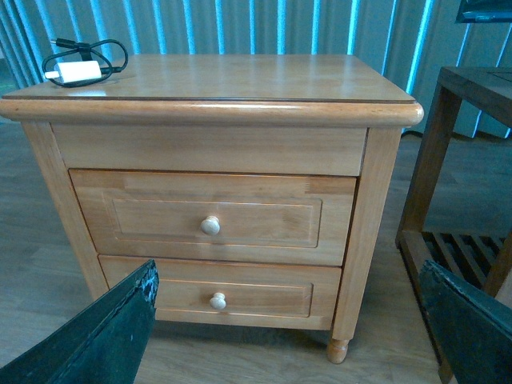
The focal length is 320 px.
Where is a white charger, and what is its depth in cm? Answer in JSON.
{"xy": [75, 71], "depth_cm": 39.2}
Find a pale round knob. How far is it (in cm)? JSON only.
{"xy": [218, 302], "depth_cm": 49.8}
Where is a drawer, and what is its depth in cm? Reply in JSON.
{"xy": [290, 296], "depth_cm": 50.1}
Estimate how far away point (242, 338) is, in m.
0.65
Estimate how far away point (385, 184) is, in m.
0.39
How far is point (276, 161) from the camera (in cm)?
38.1
